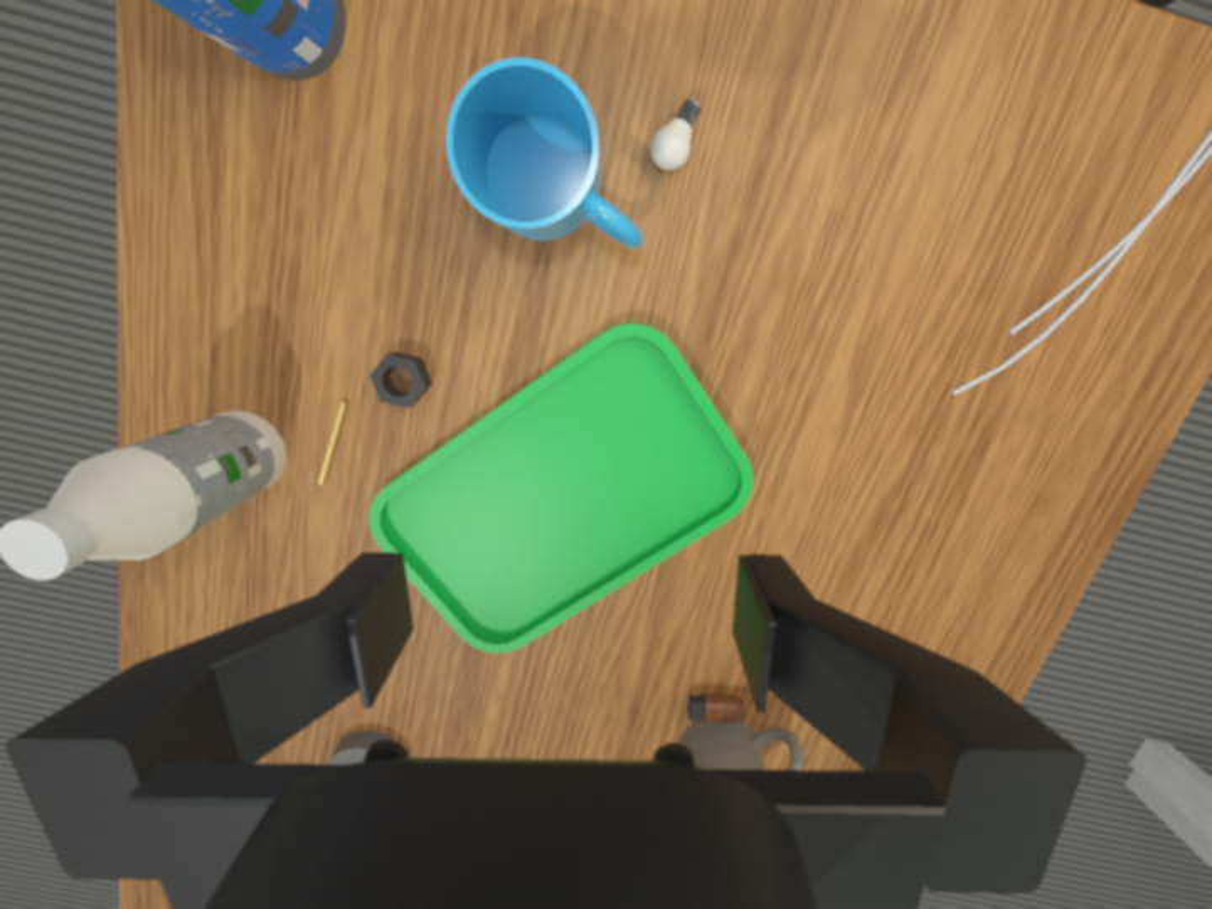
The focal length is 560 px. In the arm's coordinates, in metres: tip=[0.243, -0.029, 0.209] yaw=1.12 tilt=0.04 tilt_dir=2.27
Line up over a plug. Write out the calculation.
Plug: at (716, 707)
Spot straight below the gripper: (593, 386)
Gap right in the picture ≈ 0.096 m
Gap up in the picture ≈ -0.257 m
Picture right, in the arm's axes = (cos(yaw), sin(yaw)) = (cos(1.12), sin(1.12)) = (0.436, 0.900)
Picture up, in the arm's axes = (-sin(yaw), cos(yaw)) = (-0.900, 0.436)
Move = gap right · picture right + gap up · picture up = 0.096 · (0.436, 0.900) + (-0.257) · (-0.900, 0.436) = (0.273, -0.026) m
New position = tip + move = (0.243, -0.029) + (0.273, -0.026) = (0.516, -0.055) m
Distance to move = √(0.273² + (-0.026)²) = 0.274 m
Lined up before moving (within 0.02 m)? 0.274 ≥ 0.02, so no
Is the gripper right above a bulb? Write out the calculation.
Bulb: at (675, 137)
Spot straight below the gripper: (593, 386)
Gap right in the picture ≈ 0.048 m
Gap up in the picture ≈ 0.148 m
Picture right, in the arm's axes = (cos(yaw), sin(yaw)) = (cos(1.12), sin(1.12)) = (0.436, 0.900)
Picture up, in the arm's axes = (-sin(yaw), cos(yaw)) = (-0.900, 0.436)
Move = gap right · picture right + gap up · picture up = 0.048 · (0.436, 0.900) + 0.148 · (-0.900, 0.436) = (-0.112, 0.108) m
New position = tip + move = (0.243, -0.029) + (-0.112, 0.108) = (0.131, 0.079) m
Distance to move = √((-0.112)² + 0.108²) = 0.156 m
Lined up (within 0.02 m)? 0.156 ≥ 0.02, so no
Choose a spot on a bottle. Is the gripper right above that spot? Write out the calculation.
Bottle: at (147, 495)
Spot straight below the gripper: (593, 386)
Gap right in the picture ≈ -0.228 m
Gap up in the picture ≈ -0.037 m
Picture right, in the arm's axes = (cos(yaw), sin(yaw)) = (cos(1.12), sin(1.12)) = (0.436, 0.900)
Picture up, in the arm's axes = (-sin(yaw), cos(yaw)) = (-0.900, 0.436)
Move = gap right · picture right + gap up · picture up = -0.228 · (0.436, 0.900) + (-0.037) · (-0.900, 0.436) = (-0.066, -0.221) m
New position = tip + move = (0.243, -0.029) + (-0.066, -0.221) = (0.177, -0.250) m
Distance to move = √((-0.066)² + (-0.221)²) = 0.231 m
Lined up (within 0.02 m)? 0.231 ≥ 0.02, so no
